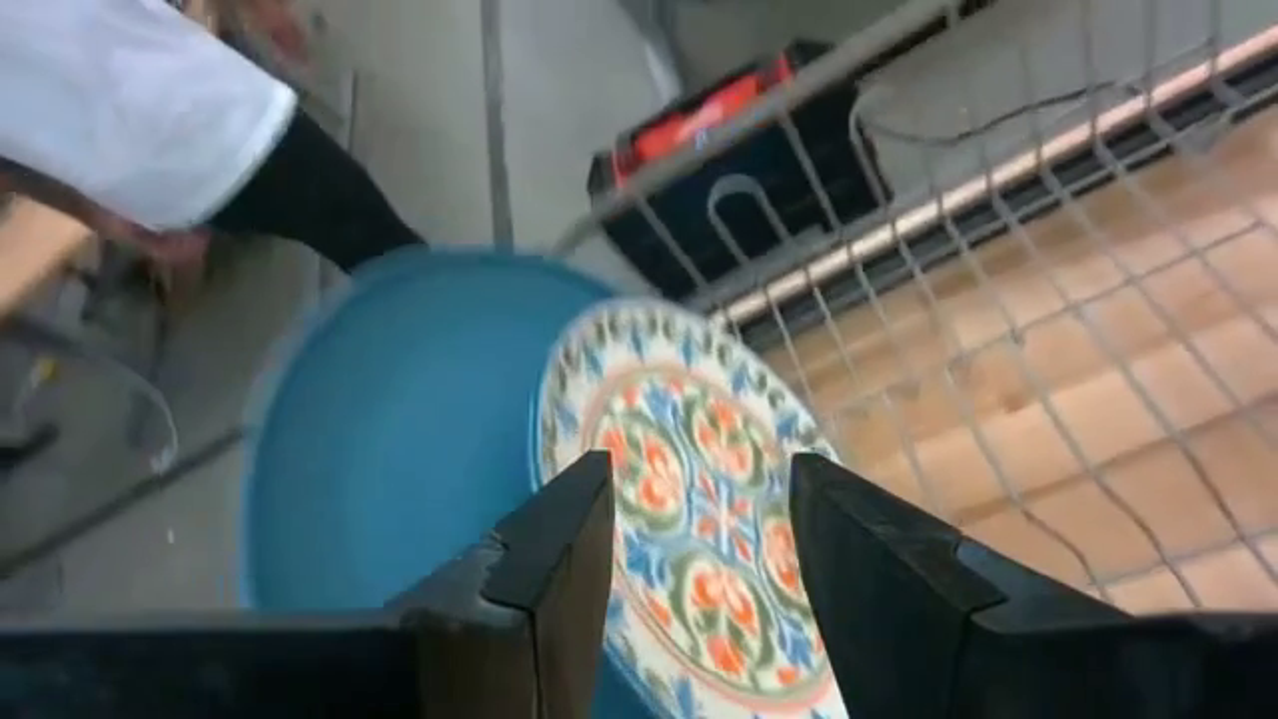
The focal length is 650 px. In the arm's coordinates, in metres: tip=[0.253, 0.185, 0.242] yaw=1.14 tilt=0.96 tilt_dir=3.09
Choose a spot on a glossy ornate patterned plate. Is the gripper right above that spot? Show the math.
Glossy ornate patterned plate: pixel (663, 396)
Going straight down, the gripper lands at: (919, 637)
Offset right in the image ≈ -0.075 m
Offset up in the image ≈ 0.094 m
Image right, in the arm's axes = (cos(yaw), sin(yaw)) = (cos(1.14), sin(1.14)) = (0.418, 0.909)
Image up, in the arm's axes = (-sin(yaw), cos(yaw)) = (-0.909, 0.418)
Move = offset right · image right + offset up · image up = -0.075 · (0.418, 0.909) + 0.094 · (-0.909, 0.418) = (-0.117, -0.029) m
New position = tip + move = (0.253, 0.185) + (-0.117, -0.029) = (0.136, 0.156) m
Length of the move = √((-0.117)² + (-0.029)²) = 0.121 m
Lined up (within 0.02 m)? 0.121 ≥ 0.02, so no
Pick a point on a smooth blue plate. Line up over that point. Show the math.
Smooth blue plate: pixel (388, 462)
Going straight down, the gripper lands at: (919, 637)
Offset right in the image ≈ -0.127 m
Offset up in the image ≈ 0.039 m
Image right, in the arm's axes = (cos(yaw), sin(yaw)) = (cos(1.14), sin(1.14)) = (0.418, 0.909)
Image up, in the arm's axes = (-sin(yaw), cos(yaw)) = (-0.909, 0.418)
Move = offset right · image right + offset up · image up = -0.127 · (0.418, 0.909) + 0.039 · (-0.909, 0.418) = (-0.089, -0.099) m
New position = tip + move = (0.253, 0.185) + (-0.089, -0.099) = (0.164, 0.086) m
Length of the move = √((-0.089)² + (-0.099)²) = 0.133 m
Already lined up (within 0.02 m)? 0.133 ≥ 0.02, so no
